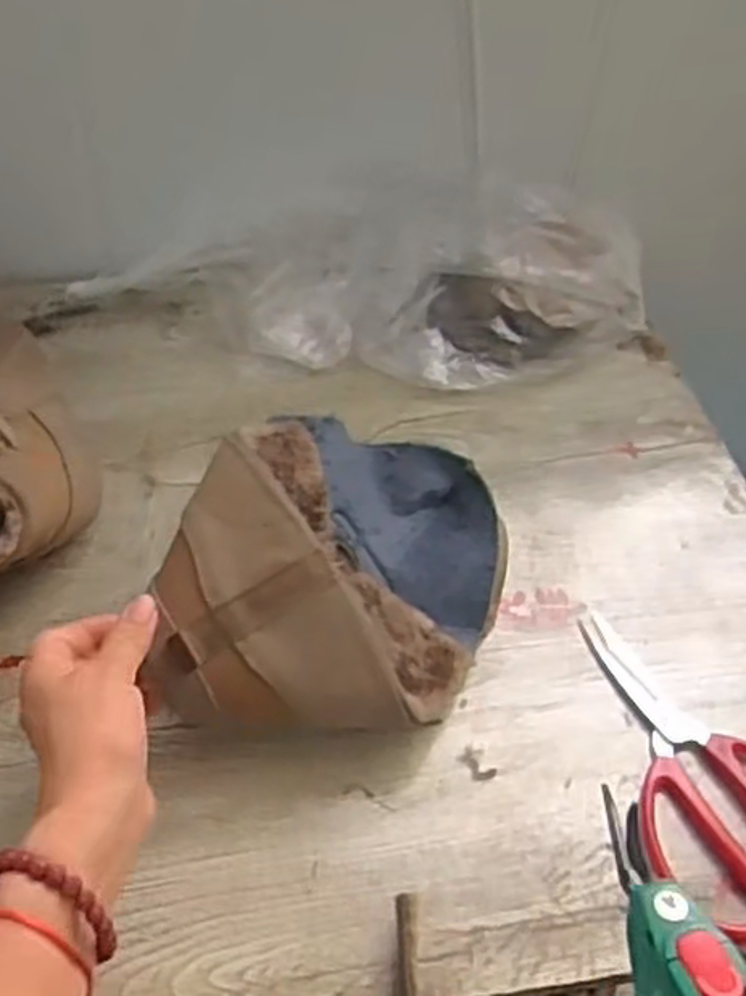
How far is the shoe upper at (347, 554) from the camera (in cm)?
57.0
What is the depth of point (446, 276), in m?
0.738
